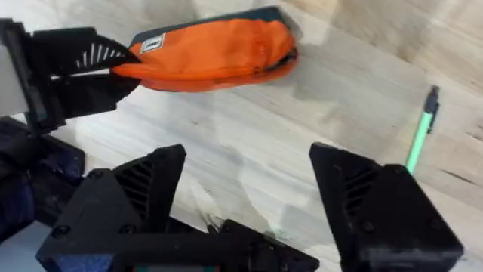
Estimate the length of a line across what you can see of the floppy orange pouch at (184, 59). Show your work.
Physical size ~ 20.0 cm
Edges: (117, 73), (294, 38)
Size in the image = sqrt((294 - 117)**2 + (73 - 38)**2) = 180 px
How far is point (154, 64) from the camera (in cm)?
31.0
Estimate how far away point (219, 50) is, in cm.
28.0
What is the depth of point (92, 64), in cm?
29.2
